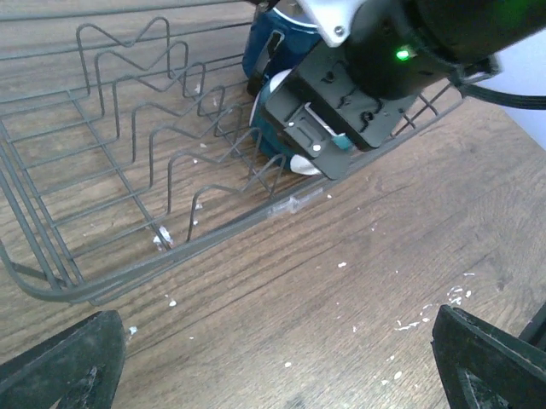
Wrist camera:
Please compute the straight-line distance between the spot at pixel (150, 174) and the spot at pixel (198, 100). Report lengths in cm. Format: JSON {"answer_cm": 11.2}
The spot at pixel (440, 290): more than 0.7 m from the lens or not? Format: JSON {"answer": false}
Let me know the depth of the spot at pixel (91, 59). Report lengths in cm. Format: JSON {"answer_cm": 36.7}
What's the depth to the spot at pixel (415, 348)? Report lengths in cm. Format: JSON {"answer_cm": 30.2}
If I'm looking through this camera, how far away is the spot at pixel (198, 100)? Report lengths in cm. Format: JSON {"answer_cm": 37.4}
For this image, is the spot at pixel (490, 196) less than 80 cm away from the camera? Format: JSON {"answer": true}
